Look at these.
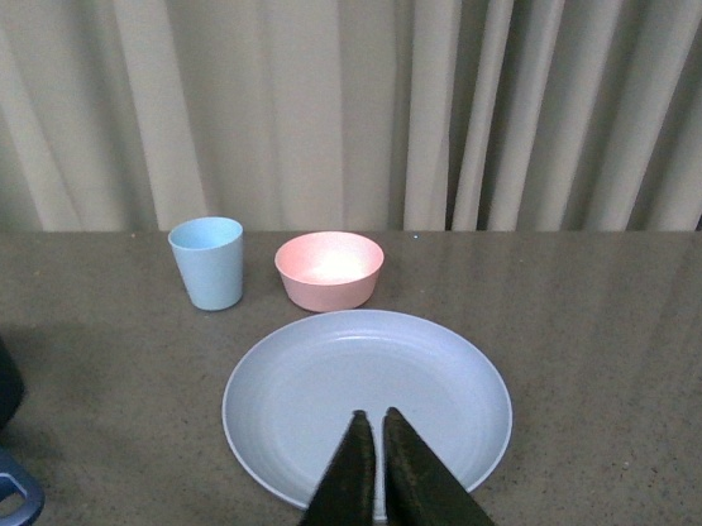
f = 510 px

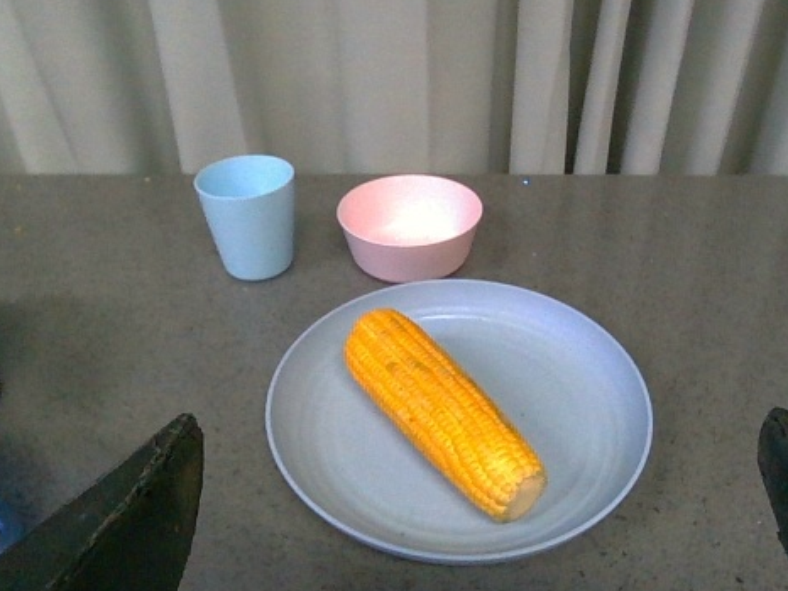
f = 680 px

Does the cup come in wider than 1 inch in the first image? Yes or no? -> Yes.
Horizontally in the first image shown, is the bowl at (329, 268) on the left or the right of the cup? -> right
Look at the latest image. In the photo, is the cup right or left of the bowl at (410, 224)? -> left
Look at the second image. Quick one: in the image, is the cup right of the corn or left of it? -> left
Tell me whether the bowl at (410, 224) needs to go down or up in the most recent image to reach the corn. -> down
